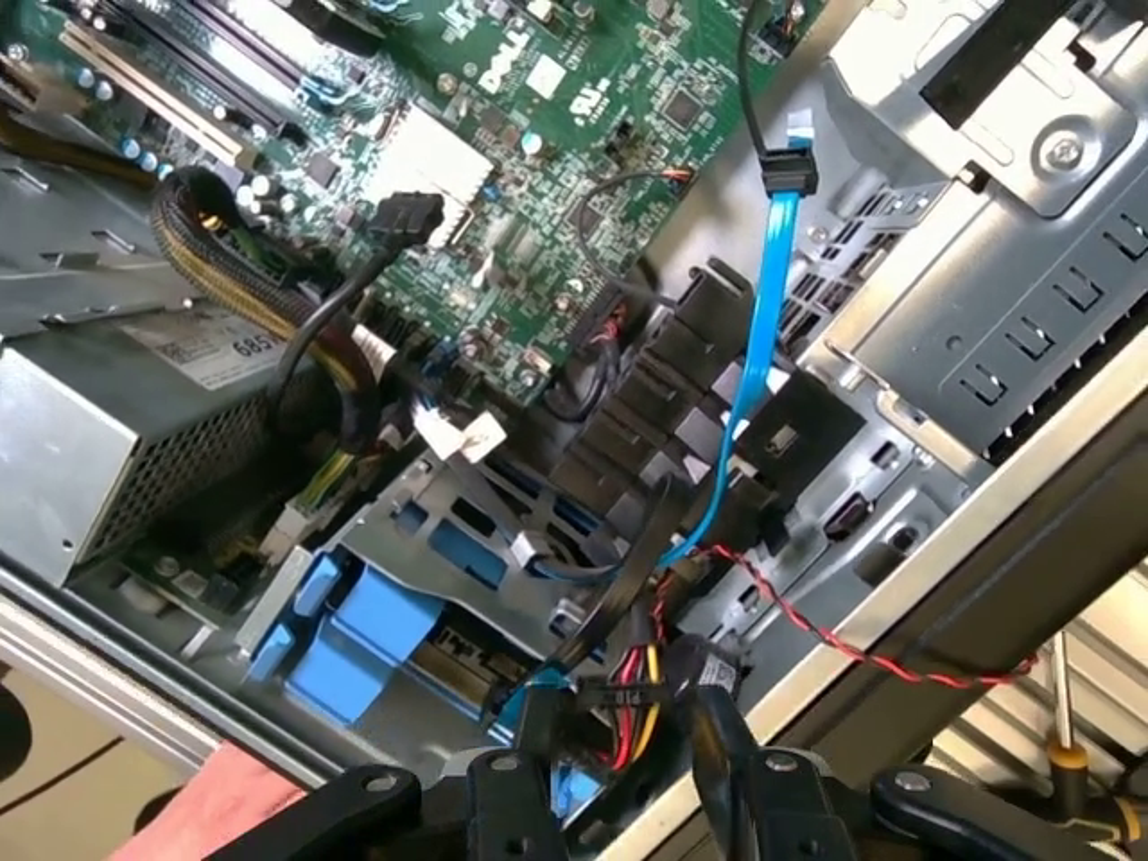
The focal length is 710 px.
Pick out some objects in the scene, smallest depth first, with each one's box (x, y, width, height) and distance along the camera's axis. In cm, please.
1. silver power supply: [0, 264, 283, 321], 20.1 cm
2. white cable connector: [258, 500, 59, 67], 27.0 cm
3. white cable connector: [414, 405, 92, 58], 27.9 cm
4. white cable connector: [352, 325, 44, 55], 28.0 cm
5. green motherboard: [0, 0, 743, 404], 29.5 cm
6. screwdriver: [1003, 631, 145, 216], 37.2 cm

